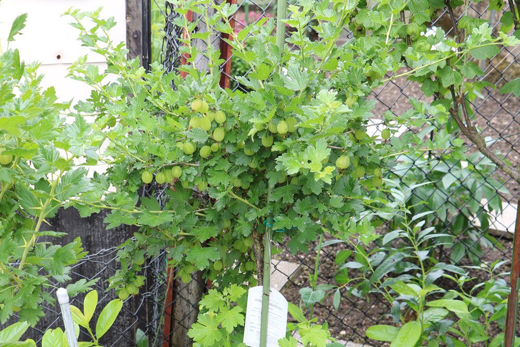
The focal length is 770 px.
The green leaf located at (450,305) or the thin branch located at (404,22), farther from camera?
the green leaf
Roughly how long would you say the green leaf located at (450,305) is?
about 0.10 meters
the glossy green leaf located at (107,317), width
about 0.03 meters
